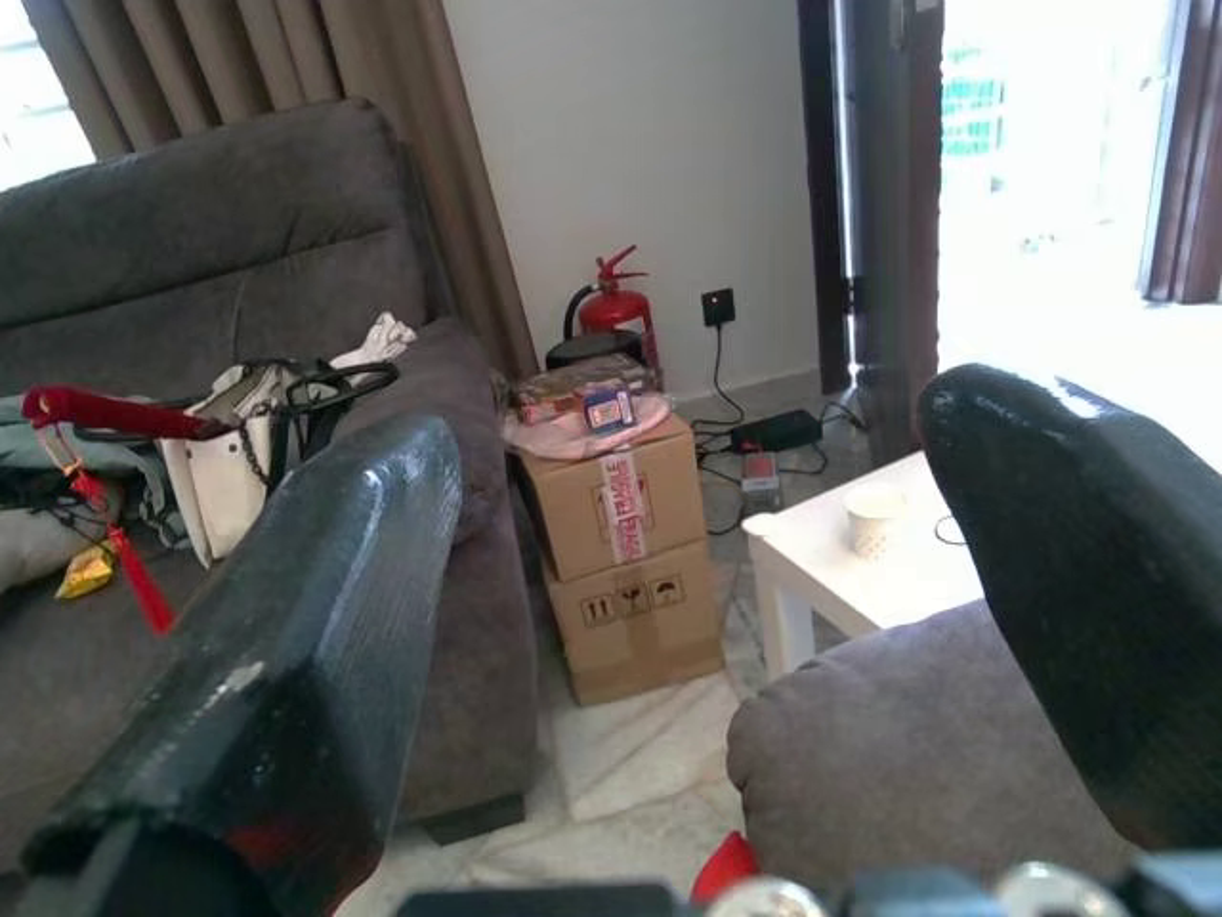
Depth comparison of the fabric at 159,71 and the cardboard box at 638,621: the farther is the fabric.
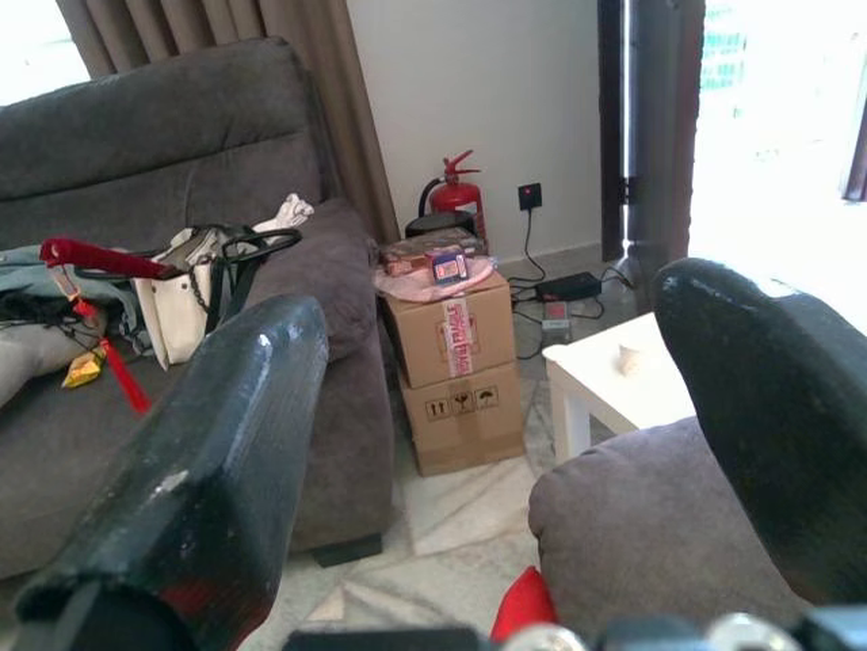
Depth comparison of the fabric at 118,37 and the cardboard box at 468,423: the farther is the fabric.
